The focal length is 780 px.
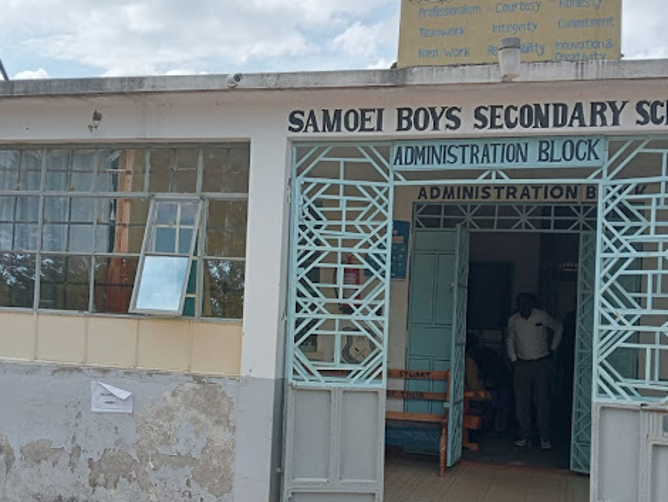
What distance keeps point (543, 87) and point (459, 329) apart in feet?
10.6

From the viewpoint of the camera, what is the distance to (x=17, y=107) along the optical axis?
6201 millimetres

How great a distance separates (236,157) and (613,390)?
319cm

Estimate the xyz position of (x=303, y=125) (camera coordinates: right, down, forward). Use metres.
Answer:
(-0.22, -0.88, 5.60)

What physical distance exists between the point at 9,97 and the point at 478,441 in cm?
596

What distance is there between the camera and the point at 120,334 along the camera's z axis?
5.90m

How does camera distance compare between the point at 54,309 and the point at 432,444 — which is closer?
the point at 54,309

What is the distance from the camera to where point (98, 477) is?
5.79 metres

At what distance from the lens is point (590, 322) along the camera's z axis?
7305mm

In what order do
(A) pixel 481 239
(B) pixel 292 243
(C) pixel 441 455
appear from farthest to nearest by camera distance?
(A) pixel 481 239
(C) pixel 441 455
(B) pixel 292 243

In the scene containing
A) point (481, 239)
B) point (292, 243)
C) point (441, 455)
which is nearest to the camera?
point (292, 243)

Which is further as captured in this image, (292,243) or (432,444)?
(432,444)

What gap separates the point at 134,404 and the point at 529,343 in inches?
173

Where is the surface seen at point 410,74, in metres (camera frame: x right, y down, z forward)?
(0.50, -1.15, 5.17)

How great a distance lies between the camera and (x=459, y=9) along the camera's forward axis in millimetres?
5619

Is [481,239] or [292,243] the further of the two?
[481,239]

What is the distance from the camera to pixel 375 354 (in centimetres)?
548

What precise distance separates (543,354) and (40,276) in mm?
5153

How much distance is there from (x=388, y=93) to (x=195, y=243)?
70.4 inches

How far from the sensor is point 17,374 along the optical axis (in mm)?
6052

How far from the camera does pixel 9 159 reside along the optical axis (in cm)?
637

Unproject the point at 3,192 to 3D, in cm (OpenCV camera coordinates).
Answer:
(-266, -46, 631)

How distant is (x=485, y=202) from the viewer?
751cm
